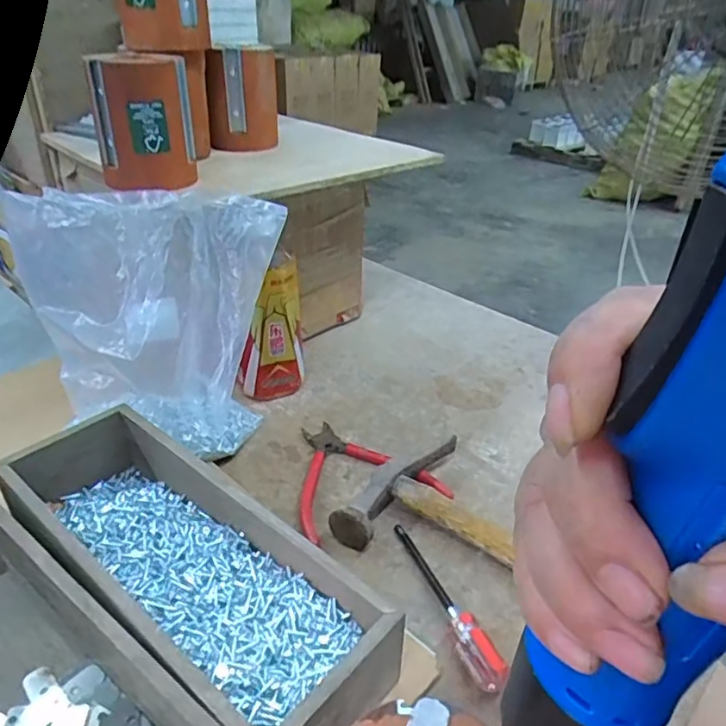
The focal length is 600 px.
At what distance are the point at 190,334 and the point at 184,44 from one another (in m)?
0.268

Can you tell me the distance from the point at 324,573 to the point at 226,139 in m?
0.480

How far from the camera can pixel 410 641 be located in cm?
36.9

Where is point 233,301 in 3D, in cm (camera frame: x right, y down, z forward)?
(-10.5, -5.0, 48.5)

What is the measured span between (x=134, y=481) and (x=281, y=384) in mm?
179

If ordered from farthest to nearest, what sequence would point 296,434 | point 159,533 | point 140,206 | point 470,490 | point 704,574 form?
point 296,434 → point 470,490 → point 140,206 → point 159,533 → point 704,574

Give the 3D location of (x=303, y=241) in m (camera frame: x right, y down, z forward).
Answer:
(-0.064, -0.129, 0.635)

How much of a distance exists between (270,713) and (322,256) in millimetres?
473

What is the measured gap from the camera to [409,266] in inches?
99.26

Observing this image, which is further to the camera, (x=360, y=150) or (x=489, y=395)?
(x=360, y=150)

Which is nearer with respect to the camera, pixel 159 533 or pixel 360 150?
pixel 159 533

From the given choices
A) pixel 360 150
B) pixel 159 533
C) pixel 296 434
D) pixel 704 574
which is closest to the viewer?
pixel 704 574

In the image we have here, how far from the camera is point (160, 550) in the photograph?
1.297 feet

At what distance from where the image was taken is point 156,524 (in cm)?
41.0

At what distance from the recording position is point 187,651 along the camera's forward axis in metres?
0.327

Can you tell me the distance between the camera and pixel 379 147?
74.6 cm

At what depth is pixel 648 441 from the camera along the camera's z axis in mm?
115

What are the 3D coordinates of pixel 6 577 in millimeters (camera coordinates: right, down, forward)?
(-237, 143, 398)

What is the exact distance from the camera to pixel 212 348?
0.498m

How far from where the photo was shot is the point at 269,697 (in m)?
0.304

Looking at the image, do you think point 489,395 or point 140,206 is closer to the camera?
point 140,206

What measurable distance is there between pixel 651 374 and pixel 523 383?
0.545 meters

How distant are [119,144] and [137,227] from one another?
87mm
